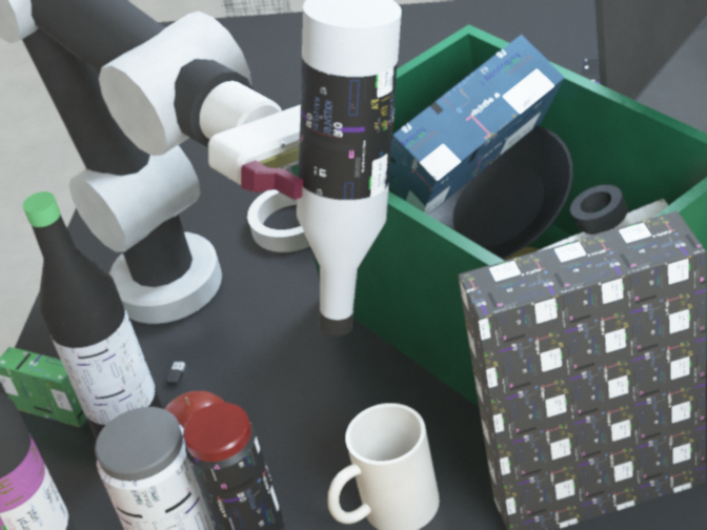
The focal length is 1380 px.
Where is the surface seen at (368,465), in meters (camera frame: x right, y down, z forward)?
(0.014, 0.178, 1.223)

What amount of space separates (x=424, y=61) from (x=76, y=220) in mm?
523

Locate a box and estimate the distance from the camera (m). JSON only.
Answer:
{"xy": [39, 386], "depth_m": 1.434}

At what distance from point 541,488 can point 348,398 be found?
276 mm

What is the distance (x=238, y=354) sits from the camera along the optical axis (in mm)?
1498

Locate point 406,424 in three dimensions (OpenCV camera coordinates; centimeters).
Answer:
(4.9, 14.8, 127.6)

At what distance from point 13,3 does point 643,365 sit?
683 millimetres

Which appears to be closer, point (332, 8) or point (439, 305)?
point (332, 8)

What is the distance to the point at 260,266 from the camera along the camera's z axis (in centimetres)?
160.2

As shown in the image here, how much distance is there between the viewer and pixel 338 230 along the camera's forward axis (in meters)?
1.135

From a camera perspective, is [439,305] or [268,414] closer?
[439,305]

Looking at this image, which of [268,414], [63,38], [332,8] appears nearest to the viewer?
[332,8]

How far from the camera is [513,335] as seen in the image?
1.086 metres

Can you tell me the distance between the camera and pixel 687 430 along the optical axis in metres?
1.211

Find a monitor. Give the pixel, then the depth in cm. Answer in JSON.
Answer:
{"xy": [697, 70], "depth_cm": 172.7}

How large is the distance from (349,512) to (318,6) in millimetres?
474

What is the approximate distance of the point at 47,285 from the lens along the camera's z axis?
4.247 ft

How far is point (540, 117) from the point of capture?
141.4 cm

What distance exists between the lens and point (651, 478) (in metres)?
1.242
